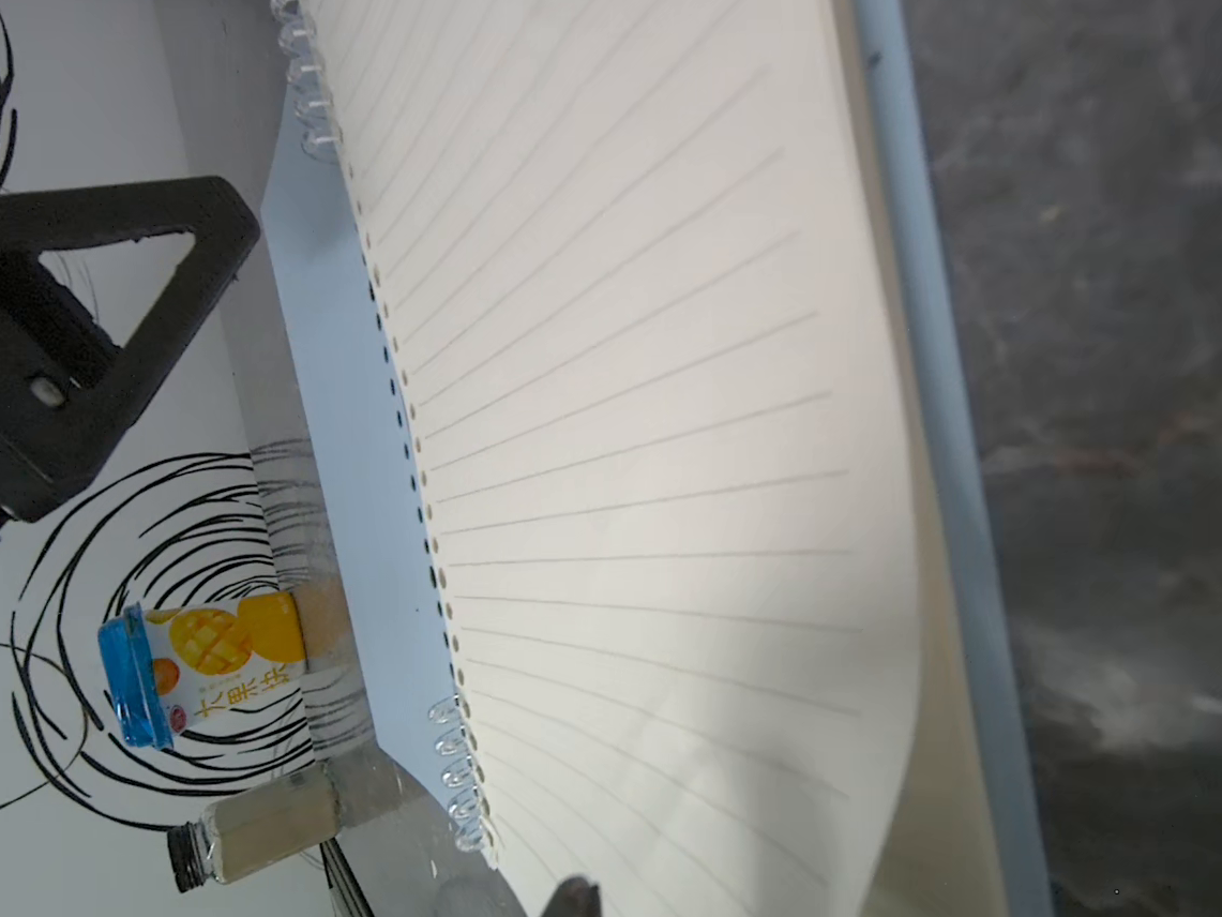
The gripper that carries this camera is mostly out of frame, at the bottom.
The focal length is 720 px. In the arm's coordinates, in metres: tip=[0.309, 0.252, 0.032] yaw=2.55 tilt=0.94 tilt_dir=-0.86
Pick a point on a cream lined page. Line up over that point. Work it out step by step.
Cream lined page: pixel (579, 46)
Spot straight below the gripper: (804, 845)
Error right in the picture ≈ -0.034 m
Error up in the picture ≈ 0.105 m
Picture right, in the arm's axes = (cos(yaw), sin(yaw)) = (cos(2.55), sin(2.55)) = (-0.830, 0.558)
Picture up, in the arm's axes = (-sin(yaw), cos(yaw)) = (-0.558, -0.830)
Move = error right × picture right + error up × picture up = -0.034 × (-0.830, 0.558) + 0.105 × (-0.558, -0.830) = (-0.030, -0.106) m
Target = tip + move = (0.309, 0.252) + (-0.030, -0.106) = (0.279, 0.146) m
Distance to move = √((-0.030)² + (-0.106)²) = 0.110 m
Lined up already (within 0.02 m)? 0.110 ≥ 0.02, so no
